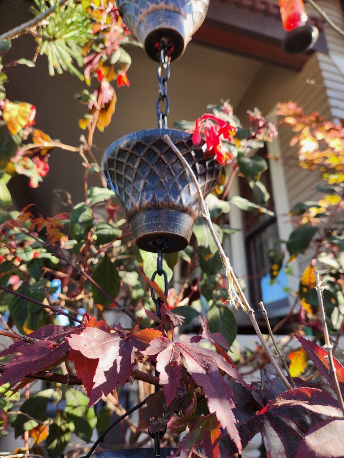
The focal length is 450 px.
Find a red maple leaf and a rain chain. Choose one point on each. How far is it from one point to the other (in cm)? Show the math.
Red maple leaf: at (199, 375), depth ≈ 29.6 cm
Rain chain: at (163, 83), depth ≈ 46.5 cm
Offset across the image ≈ 24.7 cm
Depth offset = 46.5 - 29.6 = 16.9 cm
Straight-line distance = √(offset across the image² + depth offset²) = √(24.7² + 16.9²) = 29.9 cm
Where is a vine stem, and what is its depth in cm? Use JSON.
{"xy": [228, 265], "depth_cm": 32.6}
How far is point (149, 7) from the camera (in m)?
0.472
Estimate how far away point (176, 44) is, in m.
0.486
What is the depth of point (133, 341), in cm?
32.6
